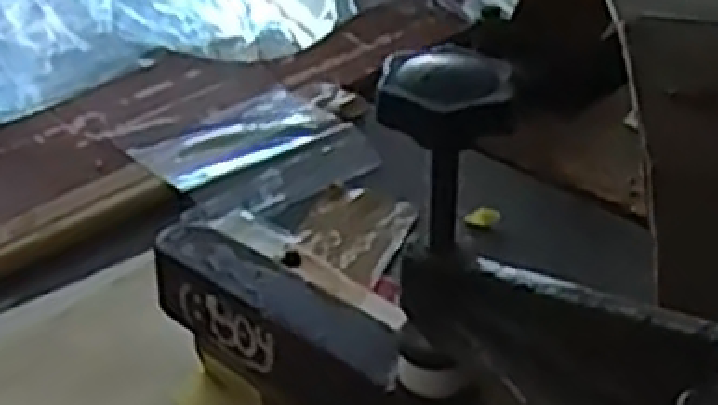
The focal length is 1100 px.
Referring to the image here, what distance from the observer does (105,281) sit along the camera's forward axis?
1.574ft

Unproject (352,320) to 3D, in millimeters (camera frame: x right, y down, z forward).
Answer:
(-2, 38, 356)

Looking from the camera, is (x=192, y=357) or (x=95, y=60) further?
(x=95, y=60)

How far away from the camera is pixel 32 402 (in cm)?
42.1

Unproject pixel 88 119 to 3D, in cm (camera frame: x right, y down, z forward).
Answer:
(-13.6, -4.2, 58.0)

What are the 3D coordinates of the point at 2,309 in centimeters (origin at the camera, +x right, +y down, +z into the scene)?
(-14.4, 4.4, 46.5)

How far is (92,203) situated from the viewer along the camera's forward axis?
1.697ft

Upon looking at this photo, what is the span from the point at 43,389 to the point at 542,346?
0.229 m

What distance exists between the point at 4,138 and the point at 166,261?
0.205m

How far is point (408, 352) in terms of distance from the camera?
0.315 m

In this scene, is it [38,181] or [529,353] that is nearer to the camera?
[529,353]

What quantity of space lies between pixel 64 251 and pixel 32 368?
0.234 ft

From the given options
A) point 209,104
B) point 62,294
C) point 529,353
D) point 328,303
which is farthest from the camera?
point 209,104

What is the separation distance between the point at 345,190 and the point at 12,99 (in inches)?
7.63

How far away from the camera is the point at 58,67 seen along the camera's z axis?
0.626 meters

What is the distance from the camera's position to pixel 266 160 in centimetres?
54.6

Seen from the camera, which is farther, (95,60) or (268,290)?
(95,60)

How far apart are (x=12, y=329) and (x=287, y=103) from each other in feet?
0.672

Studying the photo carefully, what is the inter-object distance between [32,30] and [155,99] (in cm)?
8.2

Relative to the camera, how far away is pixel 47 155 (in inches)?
21.97

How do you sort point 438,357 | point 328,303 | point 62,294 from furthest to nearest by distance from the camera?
point 62,294 → point 328,303 → point 438,357

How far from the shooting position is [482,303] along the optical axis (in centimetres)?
29.1

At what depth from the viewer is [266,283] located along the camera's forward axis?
37.9 cm
